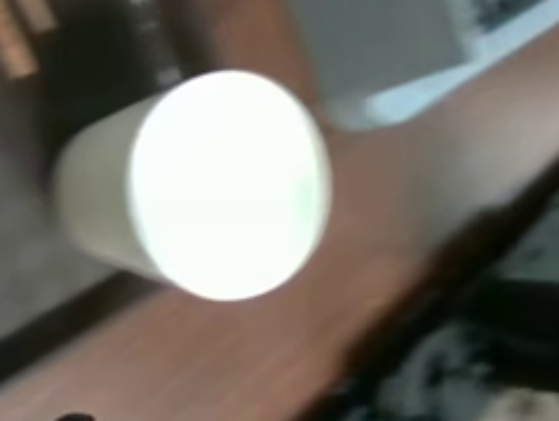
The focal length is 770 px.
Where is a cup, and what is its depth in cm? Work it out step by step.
Location: (191, 179)
Edge pixels: (155, 98), (243, 298)
Apparent span = sqrt((243 - 155)**2 + (298 - 98)**2) = 219 px
True span ~ 7.2 cm
Depth = focal length * true span / apparent span = 770 * 7.2 / 219 = 25.3 cm
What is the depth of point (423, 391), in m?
0.413
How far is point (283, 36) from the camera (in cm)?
37.8
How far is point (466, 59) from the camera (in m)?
0.333
